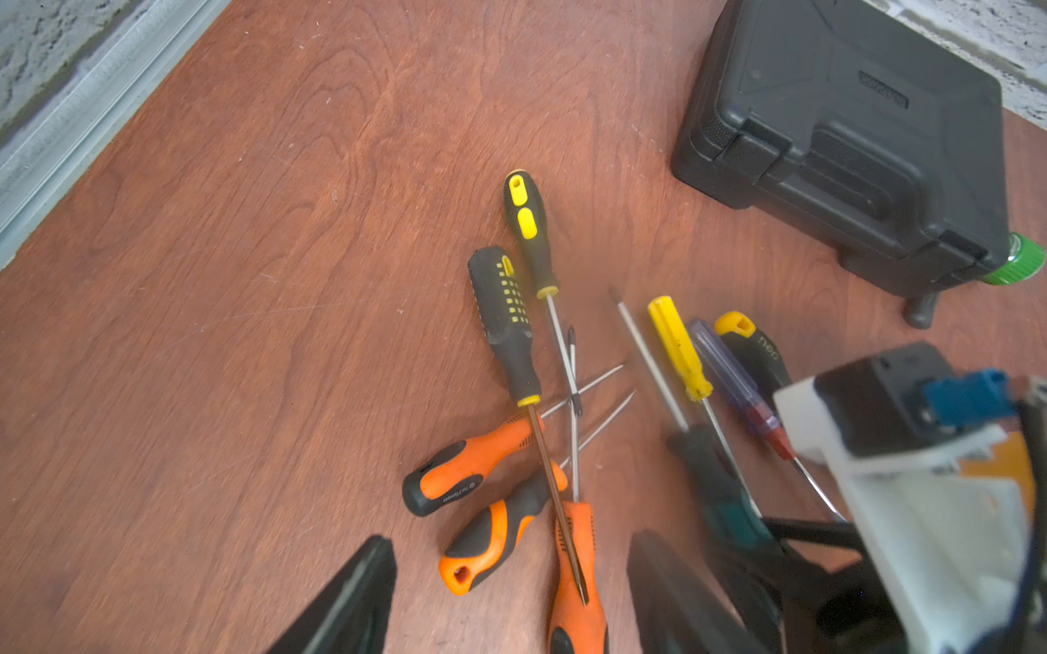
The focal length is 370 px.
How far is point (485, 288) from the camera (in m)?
0.219
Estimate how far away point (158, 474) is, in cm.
18.5
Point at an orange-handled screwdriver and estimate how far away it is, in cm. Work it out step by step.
Position in the image: (459, 466)
Endpoints: (405, 505), (529, 422)
Apparent size = √((529 - 405)² + (505 - 422)²) = 149 px
True size ≈ 7.5 cm
Distance = focal length · true size / apparent size = 370 · 7.5 / 149 = 18.6 cm
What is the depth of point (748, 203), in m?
0.287
